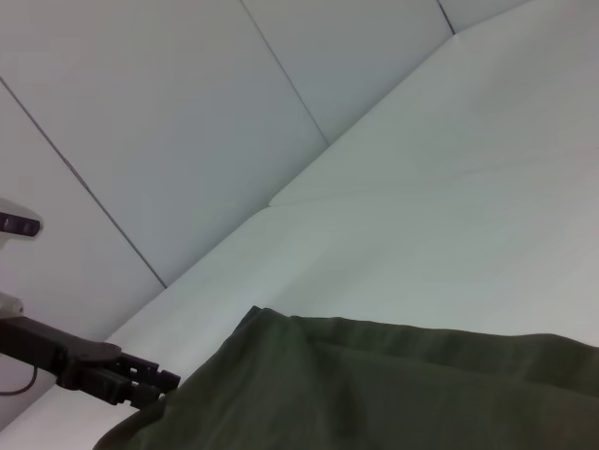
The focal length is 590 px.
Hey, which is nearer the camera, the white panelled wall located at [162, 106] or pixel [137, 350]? Pixel [137, 350].
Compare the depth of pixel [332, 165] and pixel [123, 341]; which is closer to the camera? Pixel [123, 341].
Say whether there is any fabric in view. Yes, there is a piece of fabric in view.
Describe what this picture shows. A dark green cloth lies on a plain white surface in front of a pale panelled wall, with a black robotic gripper reaching in from the left.
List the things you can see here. A dark green cloth, a black robotic gripper, a white surface and a pale panelled wall.
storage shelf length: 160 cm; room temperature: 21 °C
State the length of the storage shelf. 160 cm
